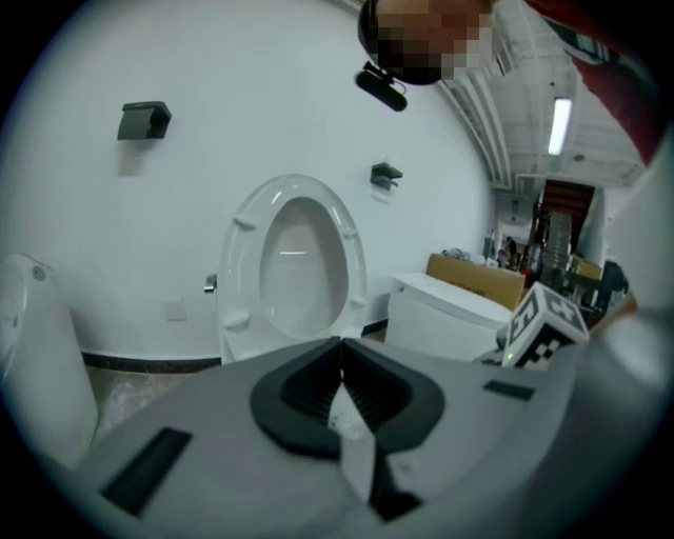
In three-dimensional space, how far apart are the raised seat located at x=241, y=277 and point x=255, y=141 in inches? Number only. 22.0
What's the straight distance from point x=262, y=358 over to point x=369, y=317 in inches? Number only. 42.7
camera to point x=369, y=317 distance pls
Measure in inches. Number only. 42.7
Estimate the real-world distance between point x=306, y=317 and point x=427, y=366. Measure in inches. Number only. 14.0
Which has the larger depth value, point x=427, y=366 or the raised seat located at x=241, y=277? raised seat located at x=241, y=277
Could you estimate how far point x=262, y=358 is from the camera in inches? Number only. 3.0
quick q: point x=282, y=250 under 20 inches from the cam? Yes
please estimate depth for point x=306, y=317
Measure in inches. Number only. 15.4
